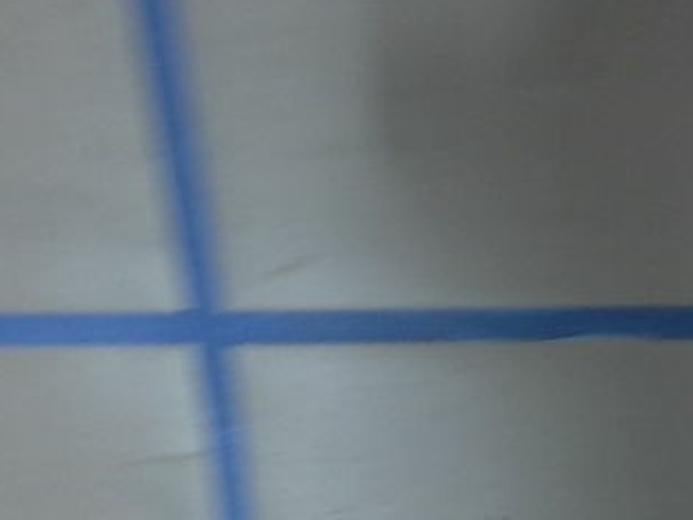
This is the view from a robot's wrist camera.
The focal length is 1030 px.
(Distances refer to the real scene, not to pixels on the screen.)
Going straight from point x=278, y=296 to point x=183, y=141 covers 5 cm.
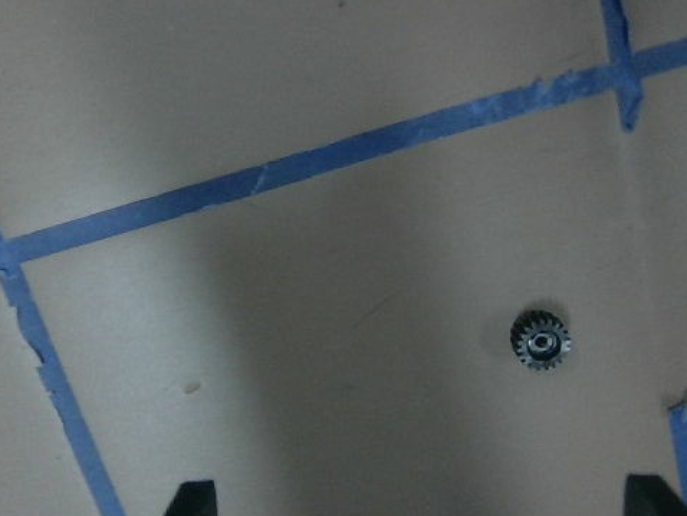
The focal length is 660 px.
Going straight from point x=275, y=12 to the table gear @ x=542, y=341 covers 15 cm.
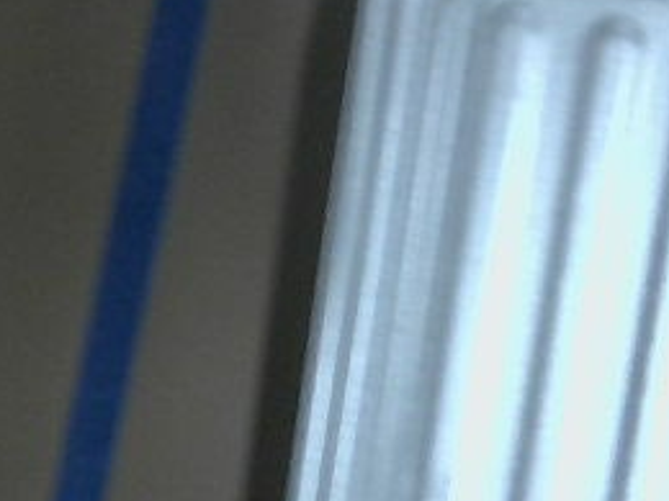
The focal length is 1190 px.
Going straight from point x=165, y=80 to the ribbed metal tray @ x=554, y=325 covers 8 cm.
